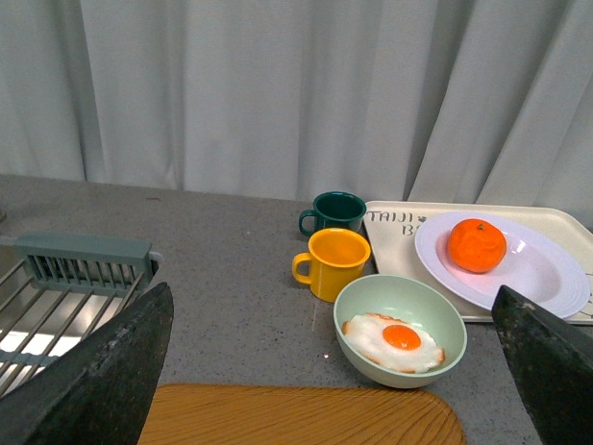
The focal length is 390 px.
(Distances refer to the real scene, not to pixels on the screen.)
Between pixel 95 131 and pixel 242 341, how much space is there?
0.486 m

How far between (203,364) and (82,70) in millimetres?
517

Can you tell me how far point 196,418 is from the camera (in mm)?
334

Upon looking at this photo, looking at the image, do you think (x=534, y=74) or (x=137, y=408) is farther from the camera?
(x=534, y=74)

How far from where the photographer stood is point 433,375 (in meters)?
0.338

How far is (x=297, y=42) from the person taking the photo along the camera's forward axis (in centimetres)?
55.2

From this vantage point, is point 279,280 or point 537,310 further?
point 279,280

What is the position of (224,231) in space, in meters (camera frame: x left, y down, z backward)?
(0.114, 0.014, -0.608)

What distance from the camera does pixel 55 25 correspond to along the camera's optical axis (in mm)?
578

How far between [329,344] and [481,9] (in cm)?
47.5

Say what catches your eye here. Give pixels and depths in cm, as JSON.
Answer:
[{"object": "pale green bowl", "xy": [373, 298], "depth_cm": 44.8}]

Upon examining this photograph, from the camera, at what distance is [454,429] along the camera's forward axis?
0.339 metres

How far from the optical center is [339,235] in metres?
0.502

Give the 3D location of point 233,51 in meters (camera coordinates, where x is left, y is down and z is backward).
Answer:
(0.094, -0.253, -0.567)

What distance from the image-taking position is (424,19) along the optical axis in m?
0.521

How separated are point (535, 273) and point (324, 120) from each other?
39.2cm

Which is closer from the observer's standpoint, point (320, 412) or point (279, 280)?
point (320, 412)

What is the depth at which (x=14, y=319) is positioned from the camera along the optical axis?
498mm
